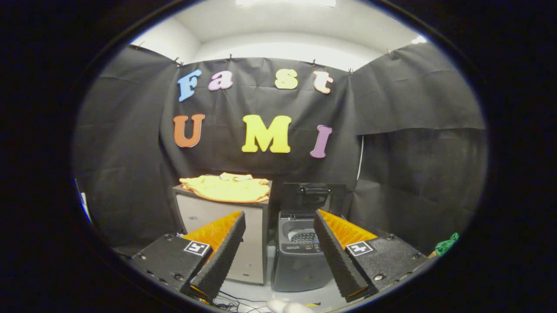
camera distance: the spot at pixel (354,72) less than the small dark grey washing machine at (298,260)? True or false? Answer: False.
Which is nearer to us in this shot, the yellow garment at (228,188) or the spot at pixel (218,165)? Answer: yellow garment at (228,188)
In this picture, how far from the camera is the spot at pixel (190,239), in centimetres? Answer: 7
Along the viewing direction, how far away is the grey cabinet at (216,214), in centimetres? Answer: 43
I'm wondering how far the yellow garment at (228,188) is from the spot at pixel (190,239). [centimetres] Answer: 48
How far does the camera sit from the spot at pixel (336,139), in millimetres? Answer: 1130
